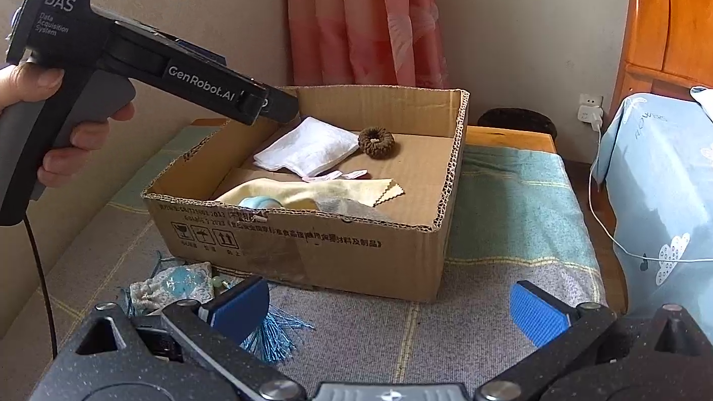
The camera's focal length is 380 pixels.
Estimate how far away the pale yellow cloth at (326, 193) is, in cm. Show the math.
Physical span ≈ 15.8 cm
Edges: (225, 193), (400, 194)
Apparent span = √((400 - 225)² + (194 - 193)²) = 175 px
Distance from the camera = focal length · physical span / apparent span = 380 · 15.8 / 175 = 34.3 cm
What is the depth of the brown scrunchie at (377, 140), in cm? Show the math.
Physical span ≈ 4.0 cm
Edges: (358, 142), (394, 142)
Apparent span = 394 - 358 = 36 px
Distance from the camera = focal length · physical span / apparent span = 380 · 4.0 / 36 = 42.2 cm
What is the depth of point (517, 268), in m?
0.290
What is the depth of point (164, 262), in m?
0.311
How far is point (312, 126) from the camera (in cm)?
44.5
